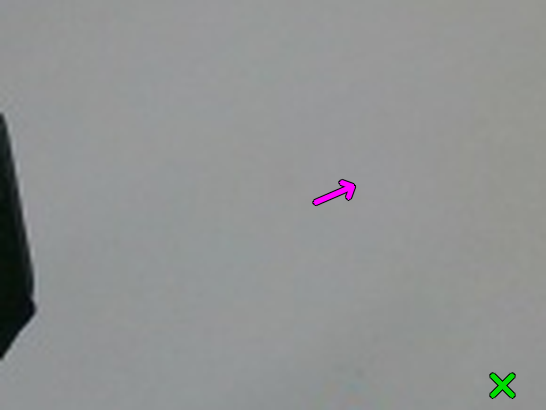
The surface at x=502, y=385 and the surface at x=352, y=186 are 8.9 centimeters apart.
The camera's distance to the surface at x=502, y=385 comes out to 19.2 centimeters.
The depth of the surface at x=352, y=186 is 26.0 centimeters.
